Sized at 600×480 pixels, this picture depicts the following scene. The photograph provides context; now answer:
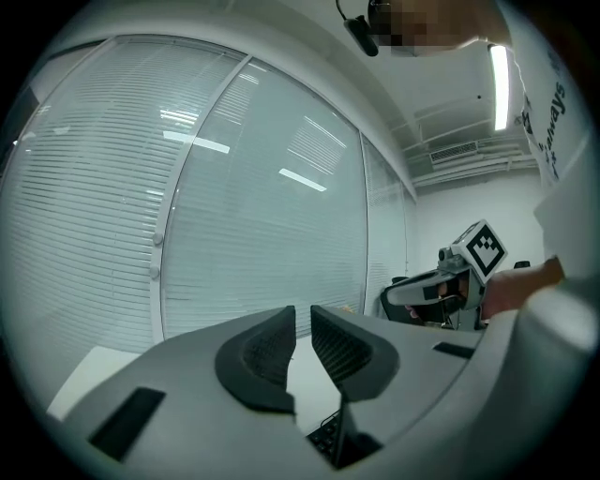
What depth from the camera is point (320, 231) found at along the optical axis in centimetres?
70.9

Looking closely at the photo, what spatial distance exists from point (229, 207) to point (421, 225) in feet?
10.495

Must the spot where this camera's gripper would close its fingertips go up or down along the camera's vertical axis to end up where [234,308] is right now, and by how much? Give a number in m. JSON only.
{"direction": "down", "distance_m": 0.196}

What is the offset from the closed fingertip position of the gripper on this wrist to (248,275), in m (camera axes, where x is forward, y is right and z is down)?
(0.372, -0.195, 0.082)

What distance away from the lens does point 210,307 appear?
1.277 feet

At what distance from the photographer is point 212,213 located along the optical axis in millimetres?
424

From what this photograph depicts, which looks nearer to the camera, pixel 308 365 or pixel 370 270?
pixel 308 365

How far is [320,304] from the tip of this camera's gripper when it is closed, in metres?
0.638

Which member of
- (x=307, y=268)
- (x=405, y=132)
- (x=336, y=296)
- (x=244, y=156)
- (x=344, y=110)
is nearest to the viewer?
(x=244, y=156)

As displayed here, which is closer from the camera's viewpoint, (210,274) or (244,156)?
(210,274)

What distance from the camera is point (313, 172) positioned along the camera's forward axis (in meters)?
0.717

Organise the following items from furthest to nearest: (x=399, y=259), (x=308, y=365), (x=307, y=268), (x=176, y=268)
1. (x=399, y=259)
2. (x=307, y=268)
3. (x=308, y=365)
4. (x=176, y=268)

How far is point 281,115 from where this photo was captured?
0.618 meters

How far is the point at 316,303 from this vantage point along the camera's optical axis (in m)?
0.659

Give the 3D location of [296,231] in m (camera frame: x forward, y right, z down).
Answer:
(0.623, -0.019, -0.029)

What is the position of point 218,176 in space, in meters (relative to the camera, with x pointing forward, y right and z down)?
(0.441, -0.293, -0.217)

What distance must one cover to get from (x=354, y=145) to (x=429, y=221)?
2390 millimetres

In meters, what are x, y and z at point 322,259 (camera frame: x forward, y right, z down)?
(0.707, 0.111, 0.110)

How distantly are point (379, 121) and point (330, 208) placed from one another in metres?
2.083

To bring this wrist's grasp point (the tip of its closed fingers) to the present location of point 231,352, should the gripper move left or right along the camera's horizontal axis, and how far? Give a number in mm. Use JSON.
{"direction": "left", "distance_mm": 41}

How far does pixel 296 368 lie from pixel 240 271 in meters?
0.397

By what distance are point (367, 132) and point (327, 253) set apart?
1.405m

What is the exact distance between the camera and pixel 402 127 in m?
1.690

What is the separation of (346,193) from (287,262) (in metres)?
0.611

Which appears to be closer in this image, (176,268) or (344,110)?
(176,268)

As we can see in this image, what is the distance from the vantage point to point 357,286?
888 millimetres

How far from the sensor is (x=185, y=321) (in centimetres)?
33.1
